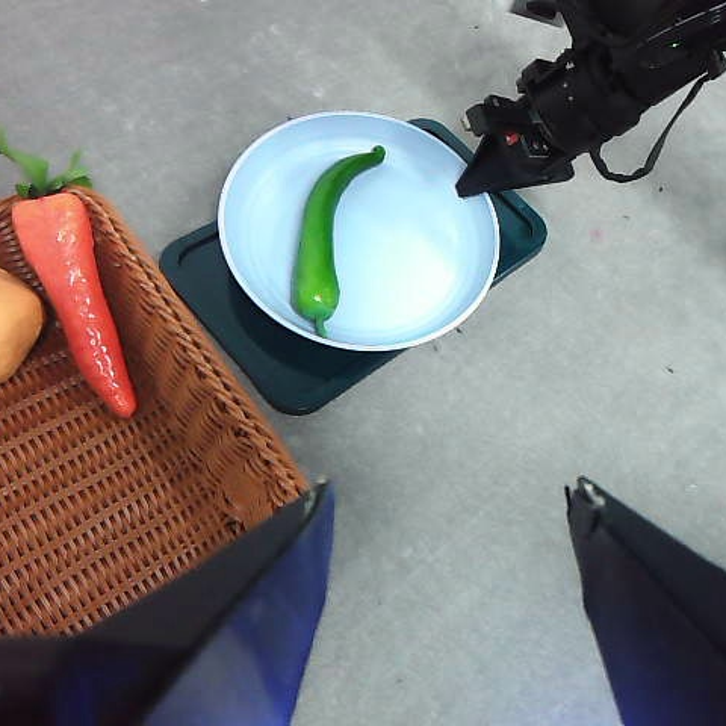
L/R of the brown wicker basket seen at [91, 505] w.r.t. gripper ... left
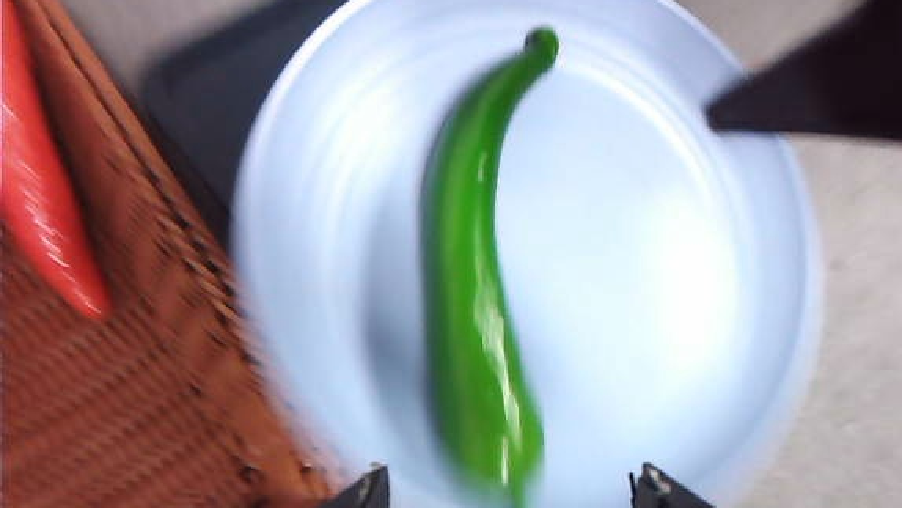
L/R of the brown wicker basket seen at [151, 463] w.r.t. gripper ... left
